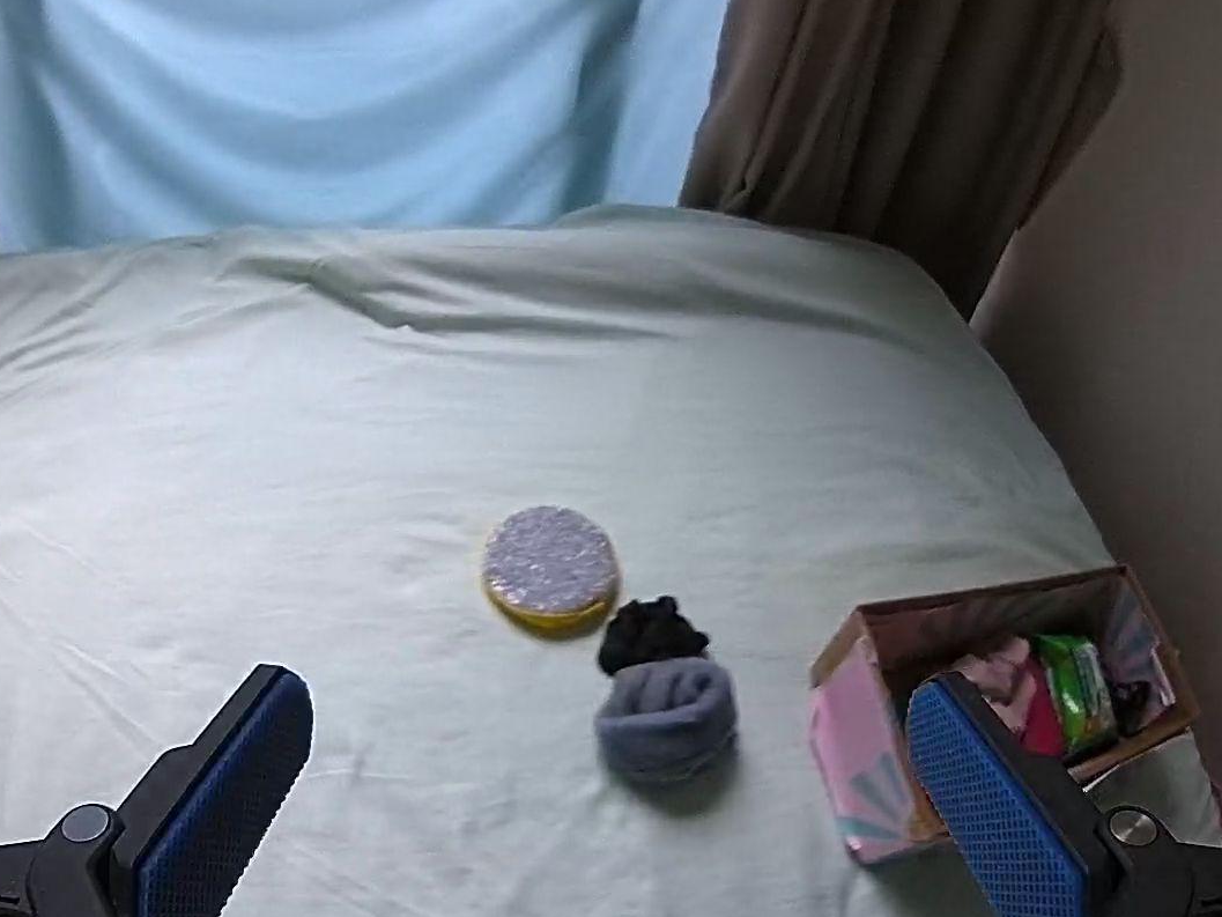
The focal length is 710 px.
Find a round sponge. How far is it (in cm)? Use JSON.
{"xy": [552, 567], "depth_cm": 55.8}
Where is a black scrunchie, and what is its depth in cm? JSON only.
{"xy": [652, 633], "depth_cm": 52.9}
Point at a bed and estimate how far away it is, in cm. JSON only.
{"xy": [148, 517], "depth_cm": 53.1}
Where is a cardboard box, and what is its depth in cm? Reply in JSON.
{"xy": [865, 748], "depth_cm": 44.0}
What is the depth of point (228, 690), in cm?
45.4
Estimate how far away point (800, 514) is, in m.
0.624
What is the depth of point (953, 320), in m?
0.844
